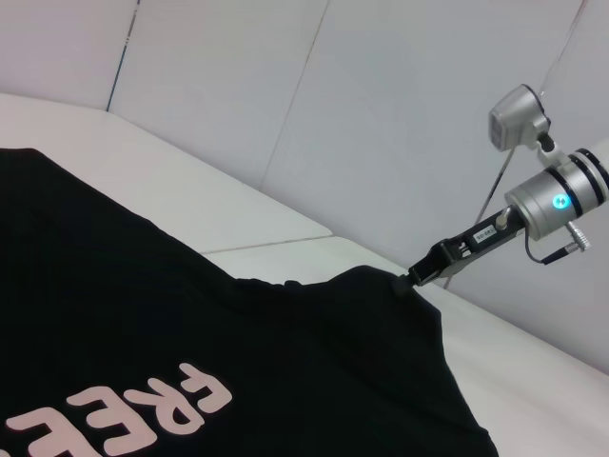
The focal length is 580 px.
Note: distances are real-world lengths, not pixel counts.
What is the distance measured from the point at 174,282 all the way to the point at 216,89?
0.571 meters

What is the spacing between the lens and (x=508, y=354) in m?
0.692

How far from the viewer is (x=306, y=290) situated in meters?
0.581

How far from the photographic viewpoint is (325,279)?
0.701 m

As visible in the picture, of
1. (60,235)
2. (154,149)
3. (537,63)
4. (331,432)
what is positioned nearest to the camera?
(331,432)

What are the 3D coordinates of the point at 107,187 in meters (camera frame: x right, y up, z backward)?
(-0.230, 0.054, -0.703)

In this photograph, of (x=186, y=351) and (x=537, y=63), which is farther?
(x=537, y=63)

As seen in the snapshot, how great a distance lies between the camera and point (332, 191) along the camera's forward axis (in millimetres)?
928

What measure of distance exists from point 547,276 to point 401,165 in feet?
0.841

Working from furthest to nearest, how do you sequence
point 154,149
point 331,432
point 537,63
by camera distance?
point 154,149, point 537,63, point 331,432

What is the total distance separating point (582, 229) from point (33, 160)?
2.265ft

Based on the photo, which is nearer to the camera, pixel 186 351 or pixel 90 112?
pixel 186 351

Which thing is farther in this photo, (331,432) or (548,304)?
(548,304)

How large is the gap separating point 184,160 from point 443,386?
618mm

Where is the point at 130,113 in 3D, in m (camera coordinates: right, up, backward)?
(-0.312, 0.220, -1.091)

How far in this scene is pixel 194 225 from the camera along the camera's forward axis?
0.694 meters

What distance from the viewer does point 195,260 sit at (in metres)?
0.575

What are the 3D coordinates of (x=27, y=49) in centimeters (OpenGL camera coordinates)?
(-43.6, 29.3, -94.3)

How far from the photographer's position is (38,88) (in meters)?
0.986

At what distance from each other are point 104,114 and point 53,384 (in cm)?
82.7

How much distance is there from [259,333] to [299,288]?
0.405 ft

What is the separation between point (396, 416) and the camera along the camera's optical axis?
0.436 meters

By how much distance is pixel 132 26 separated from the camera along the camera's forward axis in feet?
3.492
